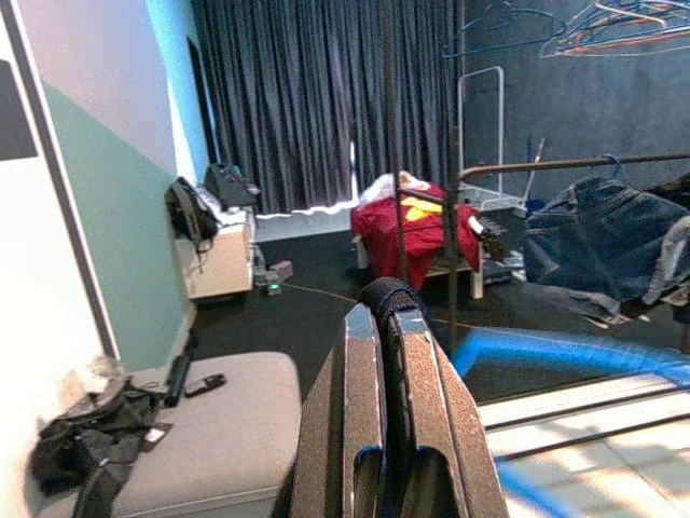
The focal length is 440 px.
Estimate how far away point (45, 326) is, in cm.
98.4
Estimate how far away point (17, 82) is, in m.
1.023
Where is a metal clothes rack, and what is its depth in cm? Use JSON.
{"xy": [449, 202], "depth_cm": 95.0}
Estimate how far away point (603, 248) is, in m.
0.987
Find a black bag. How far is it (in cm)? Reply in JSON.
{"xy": [87, 450], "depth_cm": 87.7}
